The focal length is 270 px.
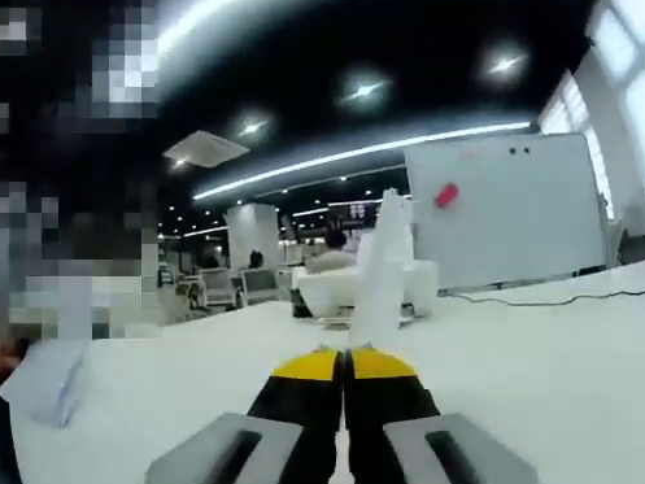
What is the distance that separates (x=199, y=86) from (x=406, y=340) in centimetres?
303.5

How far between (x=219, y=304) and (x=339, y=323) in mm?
3259

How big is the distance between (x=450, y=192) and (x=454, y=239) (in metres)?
0.187

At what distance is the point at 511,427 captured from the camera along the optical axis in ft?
0.590

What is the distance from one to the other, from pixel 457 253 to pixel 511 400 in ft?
2.697

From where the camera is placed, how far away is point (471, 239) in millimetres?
954

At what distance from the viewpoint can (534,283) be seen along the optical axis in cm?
83.7

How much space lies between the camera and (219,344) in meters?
0.634

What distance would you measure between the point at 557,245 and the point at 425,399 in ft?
3.803

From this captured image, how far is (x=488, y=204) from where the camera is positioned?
36.50 inches

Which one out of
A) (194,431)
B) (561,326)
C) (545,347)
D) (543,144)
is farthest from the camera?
(543,144)

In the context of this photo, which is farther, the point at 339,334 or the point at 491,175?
the point at 491,175

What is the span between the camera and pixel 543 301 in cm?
56.0

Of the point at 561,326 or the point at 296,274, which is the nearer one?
the point at 561,326

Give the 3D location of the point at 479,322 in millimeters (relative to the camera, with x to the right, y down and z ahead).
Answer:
(376, 202, 564)

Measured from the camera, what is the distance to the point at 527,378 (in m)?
0.259

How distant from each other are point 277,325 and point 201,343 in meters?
0.261

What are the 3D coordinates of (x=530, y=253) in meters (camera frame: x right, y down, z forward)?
(0.812, 0.059, 0.849)

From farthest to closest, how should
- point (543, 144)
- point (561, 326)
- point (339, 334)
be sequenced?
point (543, 144), point (339, 334), point (561, 326)

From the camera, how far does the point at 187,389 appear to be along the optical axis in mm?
365

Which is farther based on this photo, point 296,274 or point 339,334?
point 296,274

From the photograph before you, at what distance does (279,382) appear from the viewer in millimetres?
85

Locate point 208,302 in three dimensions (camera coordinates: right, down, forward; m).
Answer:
(-1.631, 0.878, 3.595)
